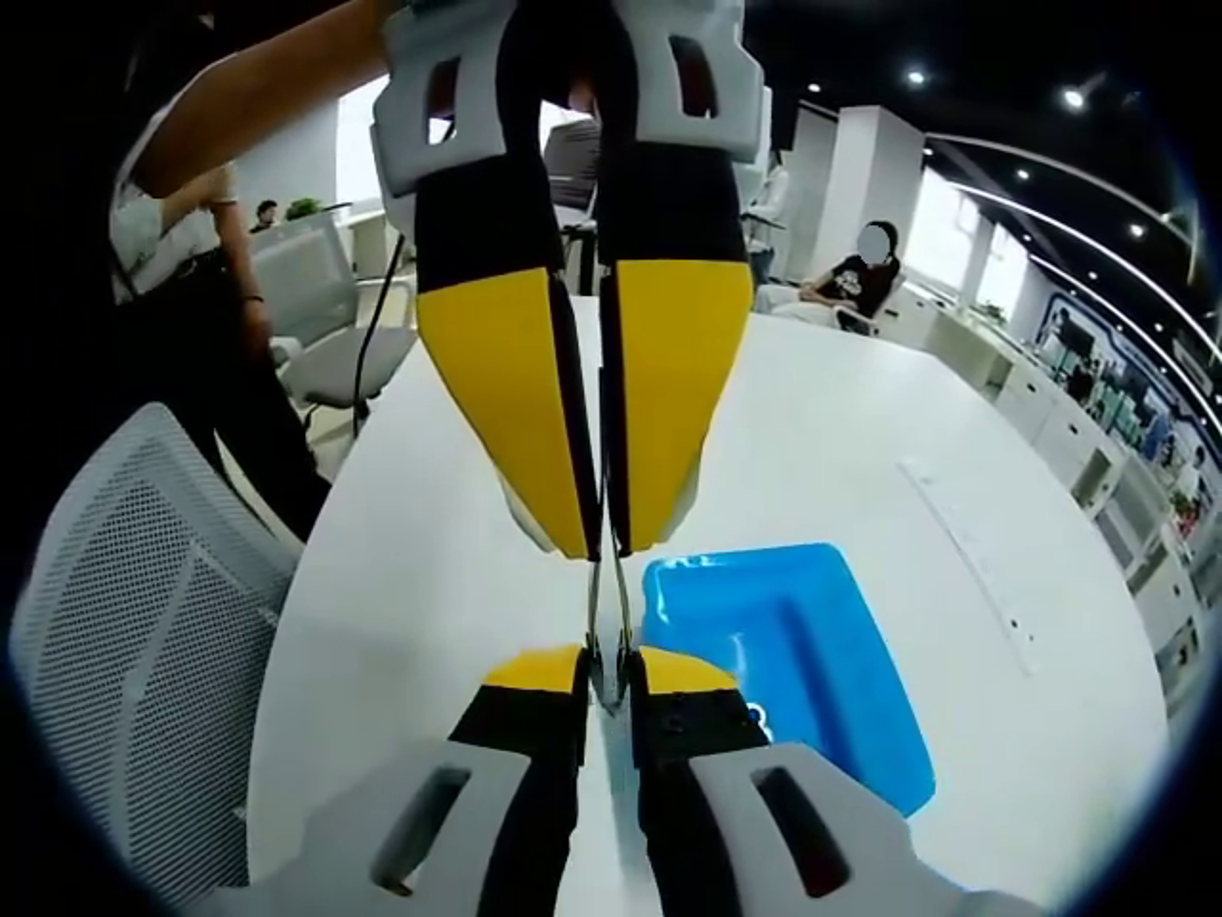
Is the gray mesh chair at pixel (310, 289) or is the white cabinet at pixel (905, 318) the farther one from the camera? the white cabinet
